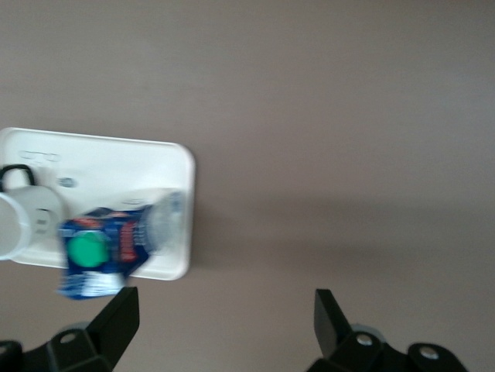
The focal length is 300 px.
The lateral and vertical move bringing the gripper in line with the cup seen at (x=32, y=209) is 28.7 centimeters to the left and 0.0 centimeters up.
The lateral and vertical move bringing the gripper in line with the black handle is 32.6 centimeters to the left and 5.7 centimeters up.
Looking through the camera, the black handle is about 44.6 centimeters away.
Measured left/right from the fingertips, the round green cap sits 13.7 centimeters to the left.
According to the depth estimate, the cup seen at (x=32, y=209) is 40.9 centimeters from the camera.
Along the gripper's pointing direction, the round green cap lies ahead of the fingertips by 11.0 centimeters.
